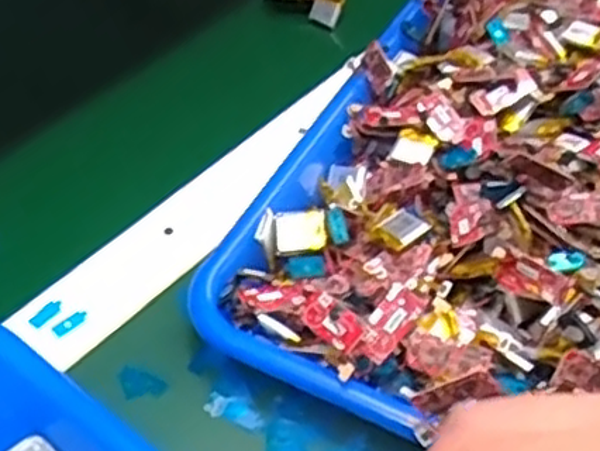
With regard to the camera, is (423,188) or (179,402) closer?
(179,402)

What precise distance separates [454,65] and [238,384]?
19.7cm

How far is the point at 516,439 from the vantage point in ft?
0.66

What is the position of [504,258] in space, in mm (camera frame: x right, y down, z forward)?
(83, 13, 347)

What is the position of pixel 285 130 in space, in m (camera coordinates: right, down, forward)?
(-0.008, -0.051, 0.460)

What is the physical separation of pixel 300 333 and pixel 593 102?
0.18 metres

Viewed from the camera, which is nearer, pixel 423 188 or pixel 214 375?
pixel 214 375

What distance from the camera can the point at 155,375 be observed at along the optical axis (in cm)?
36.2

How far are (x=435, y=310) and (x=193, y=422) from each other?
108 millimetres

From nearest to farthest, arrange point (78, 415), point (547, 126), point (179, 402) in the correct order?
point (78, 415)
point (179, 402)
point (547, 126)

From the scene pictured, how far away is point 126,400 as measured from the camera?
0.35 m

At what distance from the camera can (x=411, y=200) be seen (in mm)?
403

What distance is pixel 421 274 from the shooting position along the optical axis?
1.208 ft

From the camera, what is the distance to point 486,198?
0.38 m

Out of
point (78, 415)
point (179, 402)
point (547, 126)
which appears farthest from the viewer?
point (547, 126)

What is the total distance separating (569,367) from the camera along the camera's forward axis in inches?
11.83

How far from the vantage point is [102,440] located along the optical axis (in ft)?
1.03

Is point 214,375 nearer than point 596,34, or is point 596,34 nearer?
point 214,375

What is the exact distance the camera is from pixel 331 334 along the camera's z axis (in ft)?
1.08

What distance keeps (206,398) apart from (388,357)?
0.267 ft

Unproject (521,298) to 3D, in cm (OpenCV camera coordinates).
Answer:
(9.0, 2.9, 34.7)

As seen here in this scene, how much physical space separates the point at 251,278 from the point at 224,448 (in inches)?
2.79

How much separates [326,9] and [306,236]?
209 mm
